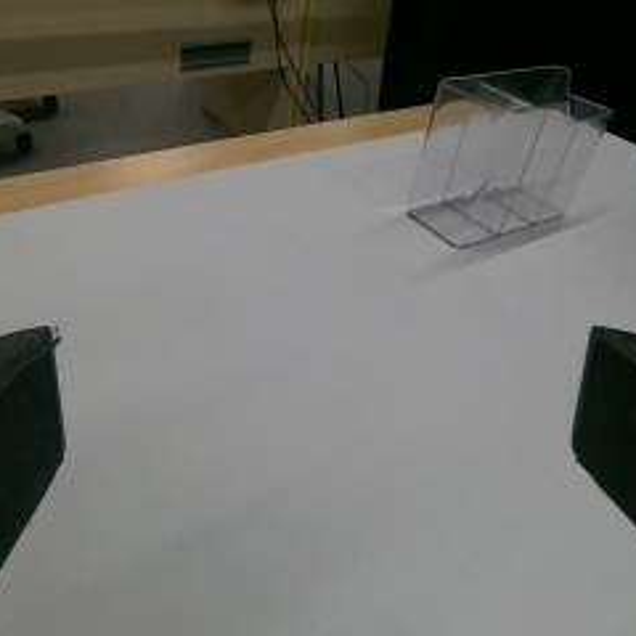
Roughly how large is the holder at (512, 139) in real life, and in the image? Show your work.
True size ≈ 12.7 cm
Edge pixels: (489, 237), (533, 68)
Size in pixels = sqrt((533 - 489)^2 + (237 - 68)^2) = 175 px
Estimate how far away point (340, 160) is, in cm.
51.4
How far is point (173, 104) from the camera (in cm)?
223.8
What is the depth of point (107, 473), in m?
0.25
